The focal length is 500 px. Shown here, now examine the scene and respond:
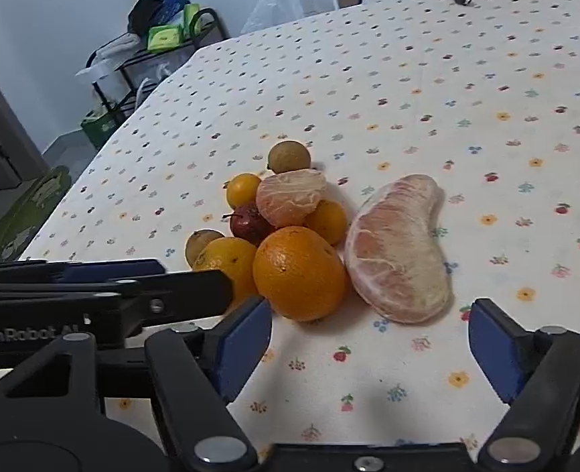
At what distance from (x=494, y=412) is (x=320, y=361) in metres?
0.079

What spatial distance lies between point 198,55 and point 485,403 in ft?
1.815

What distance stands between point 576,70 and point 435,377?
23.8 centimetres

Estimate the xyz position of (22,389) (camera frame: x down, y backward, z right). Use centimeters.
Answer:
(2.7, -7.6, -4.7)

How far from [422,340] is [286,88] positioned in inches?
11.30

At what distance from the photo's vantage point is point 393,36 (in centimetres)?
42.6

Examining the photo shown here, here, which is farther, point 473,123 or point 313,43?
point 313,43

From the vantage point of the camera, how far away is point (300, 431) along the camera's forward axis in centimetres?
19.3

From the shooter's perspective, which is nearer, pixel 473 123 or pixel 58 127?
pixel 473 123

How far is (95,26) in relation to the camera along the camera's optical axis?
2097mm

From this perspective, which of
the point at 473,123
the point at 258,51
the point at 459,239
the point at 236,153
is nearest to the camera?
the point at 459,239

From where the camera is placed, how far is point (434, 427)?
171 millimetres

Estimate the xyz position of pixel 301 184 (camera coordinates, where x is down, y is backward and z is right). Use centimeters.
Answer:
(-2.6, -25.5, 0.6)

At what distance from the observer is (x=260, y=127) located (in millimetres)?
390

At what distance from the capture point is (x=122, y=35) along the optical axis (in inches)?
74.85

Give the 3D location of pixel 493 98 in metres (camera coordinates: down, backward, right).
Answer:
(-0.088, -0.295, 0.130)

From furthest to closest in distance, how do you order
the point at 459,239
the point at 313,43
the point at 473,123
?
the point at 313,43 → the point at 473,123 → the point at 459,239

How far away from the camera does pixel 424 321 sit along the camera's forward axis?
20.6cm

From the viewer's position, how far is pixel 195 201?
0.347 m

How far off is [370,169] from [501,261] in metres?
0.109

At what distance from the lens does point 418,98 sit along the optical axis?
1.089 ft

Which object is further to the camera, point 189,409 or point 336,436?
point 336,436

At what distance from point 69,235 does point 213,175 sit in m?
0.139
